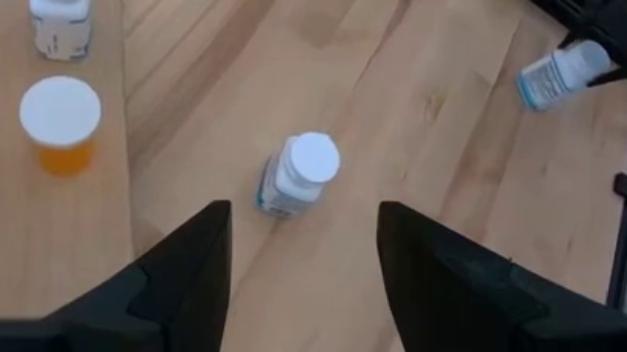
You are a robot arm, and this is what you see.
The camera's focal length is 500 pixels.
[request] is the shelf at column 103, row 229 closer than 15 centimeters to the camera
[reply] No.
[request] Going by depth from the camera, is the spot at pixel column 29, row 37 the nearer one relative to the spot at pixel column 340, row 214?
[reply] Yes.
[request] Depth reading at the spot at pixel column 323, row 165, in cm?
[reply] From the lens, the spot at pixel column 323, row 165 is about 36.7 centimeters away.
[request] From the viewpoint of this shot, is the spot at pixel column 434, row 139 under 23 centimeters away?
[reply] No.
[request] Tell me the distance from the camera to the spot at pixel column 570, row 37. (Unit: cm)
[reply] Seen from the camera, the spot at pixel column 570, row 37 lies at a depth of 53.6 centimeters.
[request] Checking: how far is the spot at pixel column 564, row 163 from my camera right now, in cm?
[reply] The depth of the spot at pixel column 564, row 163 is 58.7 centimeters.
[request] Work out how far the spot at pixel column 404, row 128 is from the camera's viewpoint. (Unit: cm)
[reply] The distance from the camera to the spot at pixel column 404, row 128 is 51.4 centimeters.
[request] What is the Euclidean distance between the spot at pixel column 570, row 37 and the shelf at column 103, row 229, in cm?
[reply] The estimated distance from the shelf at column 103, row 229 to the spot at pixel column 570, row 37 is 49.5 centimeters.
